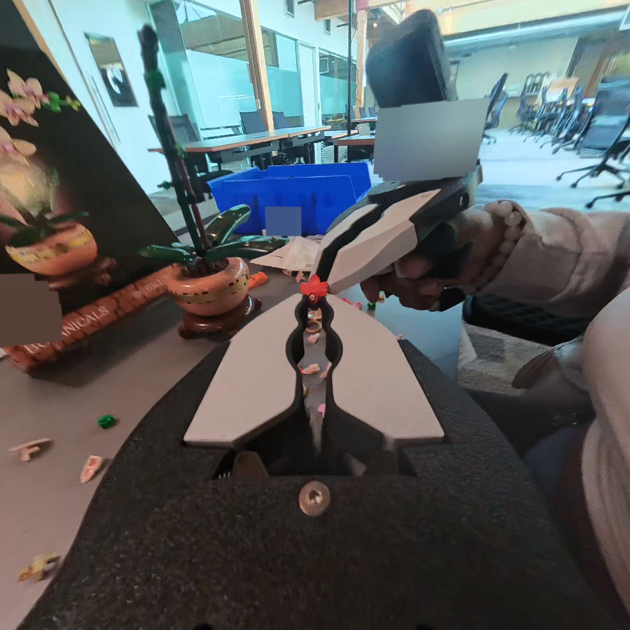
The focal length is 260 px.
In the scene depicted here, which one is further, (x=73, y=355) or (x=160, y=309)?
(x=160, y=309)

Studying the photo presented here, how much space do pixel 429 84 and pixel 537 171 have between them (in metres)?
5.13

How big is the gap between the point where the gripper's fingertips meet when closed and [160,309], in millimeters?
289

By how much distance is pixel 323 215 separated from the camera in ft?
1.60

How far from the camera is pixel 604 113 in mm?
2877

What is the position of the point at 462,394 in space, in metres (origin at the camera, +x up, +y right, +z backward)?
(-0.022, 0.041, -0.074)

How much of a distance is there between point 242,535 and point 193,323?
0.26m

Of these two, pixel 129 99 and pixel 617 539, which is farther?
pixel 129 99

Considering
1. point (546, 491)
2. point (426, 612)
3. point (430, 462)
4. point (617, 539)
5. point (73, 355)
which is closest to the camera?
point (426, 612)

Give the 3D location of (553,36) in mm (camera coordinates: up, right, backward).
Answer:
(4598, 3937, -4365)

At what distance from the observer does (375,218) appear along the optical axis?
0.17 m

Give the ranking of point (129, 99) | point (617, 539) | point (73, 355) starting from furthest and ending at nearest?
point (129, 99)
point (73, 355)
point (617, 539)

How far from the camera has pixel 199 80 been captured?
435.0 centimetres

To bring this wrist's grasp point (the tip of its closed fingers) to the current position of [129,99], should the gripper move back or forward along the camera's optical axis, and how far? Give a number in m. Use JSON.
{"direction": "forward", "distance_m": 3.870}

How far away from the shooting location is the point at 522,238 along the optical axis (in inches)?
7.92

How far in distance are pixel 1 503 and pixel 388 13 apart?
7.54 metres

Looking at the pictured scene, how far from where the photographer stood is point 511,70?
4780mm

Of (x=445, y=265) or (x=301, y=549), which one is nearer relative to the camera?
(x=301, y=549)

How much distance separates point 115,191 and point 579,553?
19.77 inches

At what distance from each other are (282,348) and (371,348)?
3.1cm

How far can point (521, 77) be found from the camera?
478.4cm

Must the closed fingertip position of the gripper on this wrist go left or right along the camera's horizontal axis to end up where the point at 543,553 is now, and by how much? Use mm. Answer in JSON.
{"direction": "right", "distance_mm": 39}

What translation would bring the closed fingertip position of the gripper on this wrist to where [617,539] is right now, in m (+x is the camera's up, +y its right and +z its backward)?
(-0.135, 0.169, -0.004)

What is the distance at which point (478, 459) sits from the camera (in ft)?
0.19

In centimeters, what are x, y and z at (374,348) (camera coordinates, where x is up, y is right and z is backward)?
(-1.2, 2.0, -9.0)

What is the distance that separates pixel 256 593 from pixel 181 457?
0.104 feet

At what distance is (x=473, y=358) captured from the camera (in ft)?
3.80
